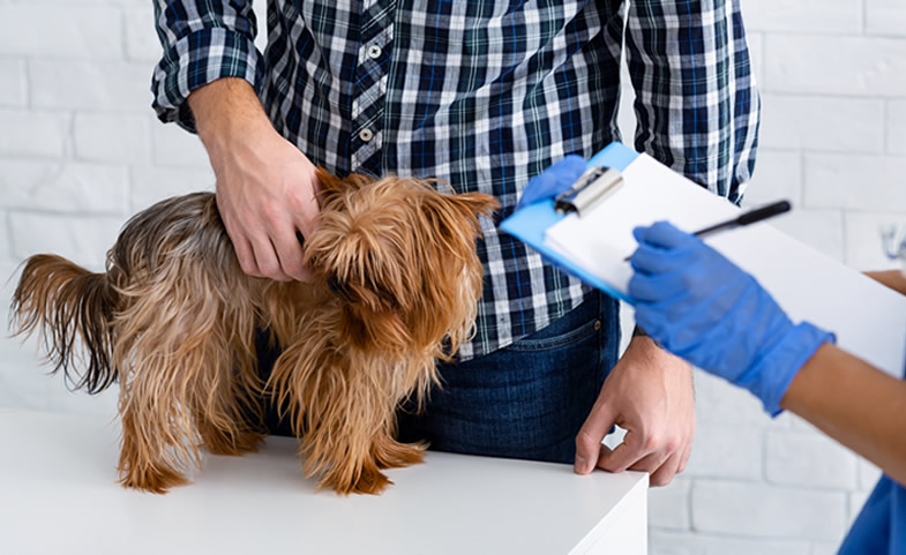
### depth of the clipboard clip near (589, 190)
Report lengths in metres.
1.097

### How far does the camera sit from the clipboard near (551, 216)? Report lengths in metres.
1.083

### What's the depth to the shirt cuff near (202, 69)? Report lengths in metres.
1.404

### The blue latex glove near (717, 314) is how far from the camera? Report lengths in metres.
1.004

